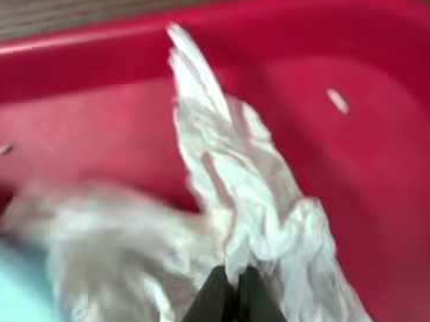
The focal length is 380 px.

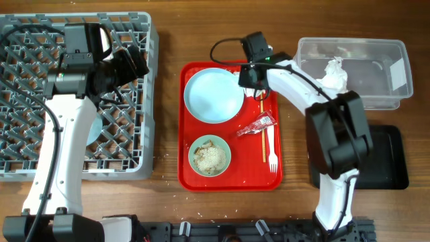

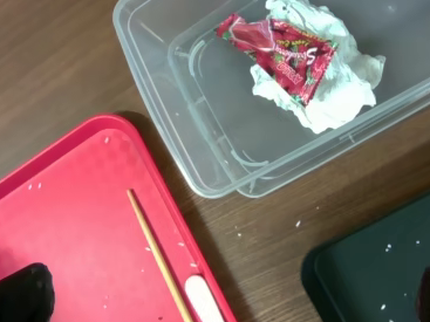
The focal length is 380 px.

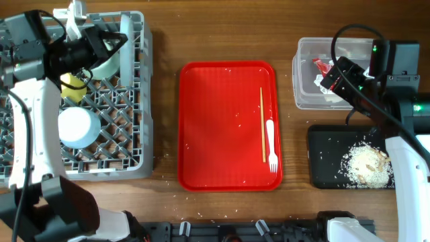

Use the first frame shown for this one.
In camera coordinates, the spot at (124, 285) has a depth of 4in.
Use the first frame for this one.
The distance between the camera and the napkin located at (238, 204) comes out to 4in.
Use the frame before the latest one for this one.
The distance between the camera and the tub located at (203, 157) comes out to 13in.
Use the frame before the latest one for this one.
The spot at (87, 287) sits 16in from the camera.
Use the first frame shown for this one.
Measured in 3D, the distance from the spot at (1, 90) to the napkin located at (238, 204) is 3in.
